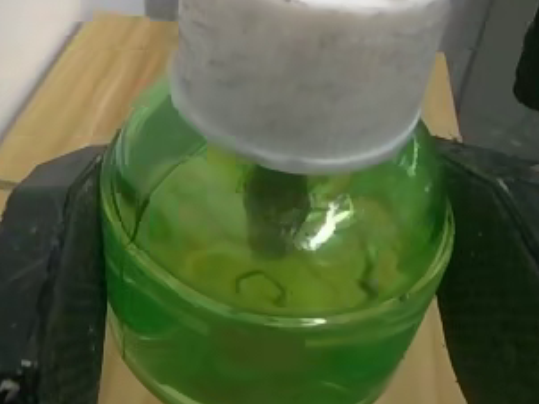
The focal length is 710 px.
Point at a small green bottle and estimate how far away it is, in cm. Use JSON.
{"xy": [272, 294], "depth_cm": 7.1}
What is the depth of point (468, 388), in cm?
7.6
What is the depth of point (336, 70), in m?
0.061
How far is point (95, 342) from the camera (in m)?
0.074
